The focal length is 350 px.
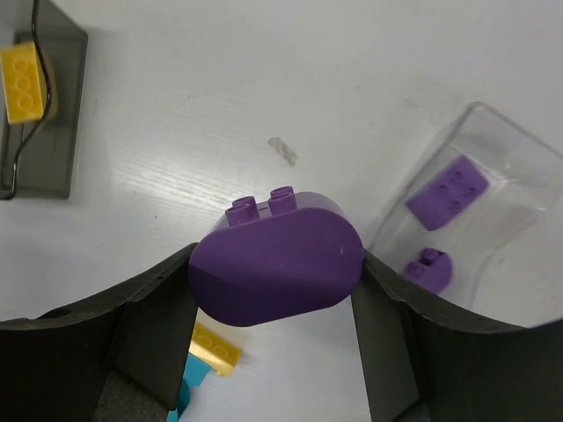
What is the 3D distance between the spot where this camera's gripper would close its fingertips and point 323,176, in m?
0.16

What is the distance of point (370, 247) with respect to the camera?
291mm

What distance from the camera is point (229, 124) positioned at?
0.30 meters

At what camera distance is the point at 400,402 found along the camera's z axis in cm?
7.9

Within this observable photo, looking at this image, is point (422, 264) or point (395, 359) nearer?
point (395, 359)

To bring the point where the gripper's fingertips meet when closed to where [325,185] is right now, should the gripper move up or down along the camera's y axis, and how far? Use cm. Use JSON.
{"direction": "up", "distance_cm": 3.9}

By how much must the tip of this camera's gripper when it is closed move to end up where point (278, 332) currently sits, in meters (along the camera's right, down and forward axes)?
(-0.003, 0.087, 0.144)

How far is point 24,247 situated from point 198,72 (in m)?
0.22

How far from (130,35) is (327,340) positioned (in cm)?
32.0

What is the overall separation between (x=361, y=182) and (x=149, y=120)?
0.636ft

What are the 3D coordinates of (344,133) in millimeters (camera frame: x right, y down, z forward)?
(47, -64, 295)

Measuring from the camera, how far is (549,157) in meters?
0.28

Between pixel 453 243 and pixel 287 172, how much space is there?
0.498 feet

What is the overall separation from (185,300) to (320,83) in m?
0.23

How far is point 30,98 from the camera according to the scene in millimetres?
283

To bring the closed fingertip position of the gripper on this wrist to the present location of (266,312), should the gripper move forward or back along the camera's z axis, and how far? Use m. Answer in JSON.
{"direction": "back", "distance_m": 0.026}

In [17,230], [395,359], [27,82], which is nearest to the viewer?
[395,359]

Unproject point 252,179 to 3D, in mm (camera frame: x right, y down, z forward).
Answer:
(-31, -25, 298)

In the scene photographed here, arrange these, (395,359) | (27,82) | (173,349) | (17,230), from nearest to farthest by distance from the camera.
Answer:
(395,359), (173,349), (27,82), (17,230)

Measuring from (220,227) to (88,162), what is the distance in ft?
0.80

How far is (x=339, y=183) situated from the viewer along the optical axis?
0.29 m

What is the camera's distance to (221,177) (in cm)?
30.0

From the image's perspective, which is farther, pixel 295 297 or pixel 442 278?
pixel 442 278

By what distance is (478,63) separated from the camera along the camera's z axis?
290 mm

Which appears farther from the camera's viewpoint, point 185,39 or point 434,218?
point 185,39

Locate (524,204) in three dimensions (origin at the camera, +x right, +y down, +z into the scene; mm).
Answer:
(196, -3, 285)

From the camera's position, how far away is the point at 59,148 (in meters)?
0.31
